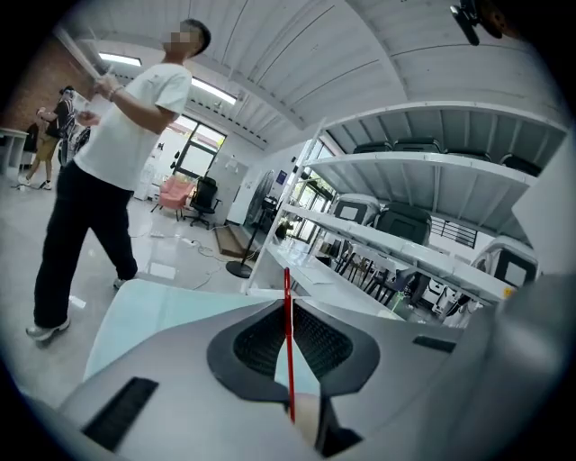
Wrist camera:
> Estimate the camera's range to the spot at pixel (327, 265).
The spot at pixel (327, 265) sits about 2.62 m away.
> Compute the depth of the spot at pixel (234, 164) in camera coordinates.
Approximately 3.20 m.
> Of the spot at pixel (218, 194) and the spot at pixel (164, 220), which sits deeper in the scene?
The spot at pixel (218, 194) is deeper.
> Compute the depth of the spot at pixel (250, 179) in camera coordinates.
Around 3.75 m.
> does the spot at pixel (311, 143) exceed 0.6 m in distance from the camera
yes
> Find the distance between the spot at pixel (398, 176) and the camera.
It's about 0.67 m away.
